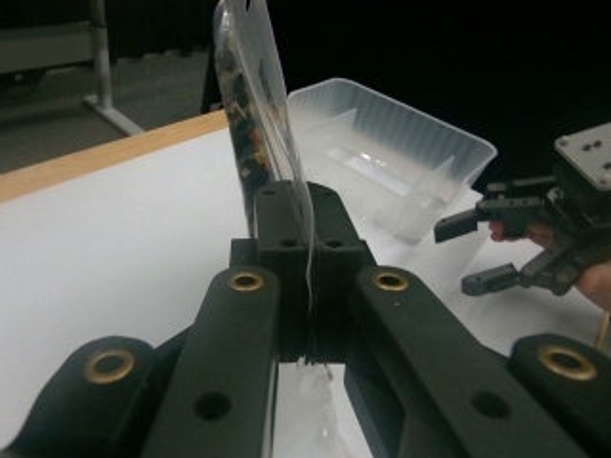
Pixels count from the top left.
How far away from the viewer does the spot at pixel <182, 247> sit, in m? Looks like 0.395 metres.
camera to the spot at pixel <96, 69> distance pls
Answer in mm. Roughly 1703 millimetres.
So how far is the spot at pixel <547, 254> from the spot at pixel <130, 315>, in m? Straight line: 0.333 metres.
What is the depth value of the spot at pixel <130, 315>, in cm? 32.3 centimetres or so.
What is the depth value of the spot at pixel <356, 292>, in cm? Looks like 7.9 centimetres.
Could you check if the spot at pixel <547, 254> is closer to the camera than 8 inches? No
